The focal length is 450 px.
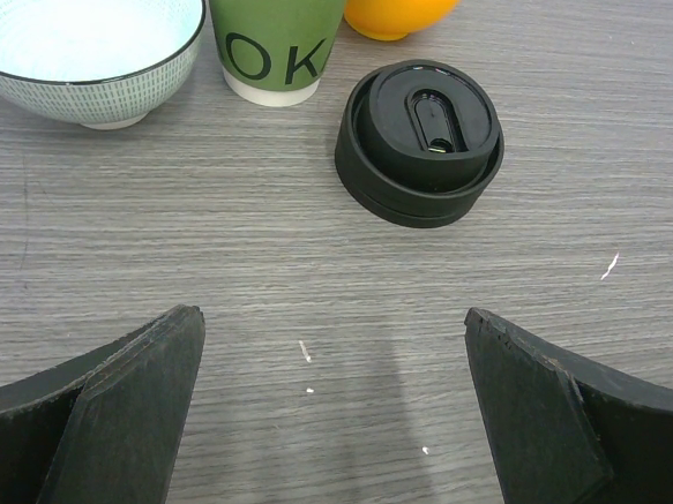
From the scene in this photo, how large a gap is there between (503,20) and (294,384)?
1.112 feet

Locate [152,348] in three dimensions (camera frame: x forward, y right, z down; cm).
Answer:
(11.1, -4.5, 2.4)

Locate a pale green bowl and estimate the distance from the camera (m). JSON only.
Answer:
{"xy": [84, 47], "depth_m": 0.236}

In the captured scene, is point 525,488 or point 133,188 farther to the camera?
point 133,188

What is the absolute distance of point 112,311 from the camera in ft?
0.649

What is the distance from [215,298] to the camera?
209mm

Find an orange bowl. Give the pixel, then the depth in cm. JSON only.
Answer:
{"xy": [402, 7], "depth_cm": 27.9}

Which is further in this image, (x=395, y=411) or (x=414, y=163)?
(x=414, y=163)

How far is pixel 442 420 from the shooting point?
0.647 feet

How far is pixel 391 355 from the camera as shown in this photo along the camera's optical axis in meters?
0.209

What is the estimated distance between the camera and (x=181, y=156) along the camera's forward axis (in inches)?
9.70

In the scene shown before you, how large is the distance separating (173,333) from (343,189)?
0.488 feet

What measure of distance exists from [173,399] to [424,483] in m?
0.114

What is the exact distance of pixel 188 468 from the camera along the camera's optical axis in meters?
0.172

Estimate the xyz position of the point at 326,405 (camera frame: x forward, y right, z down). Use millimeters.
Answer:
(193, -4, 66)

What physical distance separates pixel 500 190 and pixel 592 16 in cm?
24.5

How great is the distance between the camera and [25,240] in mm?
208

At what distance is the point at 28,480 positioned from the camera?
6.6 cm

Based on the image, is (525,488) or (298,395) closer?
(525,488)
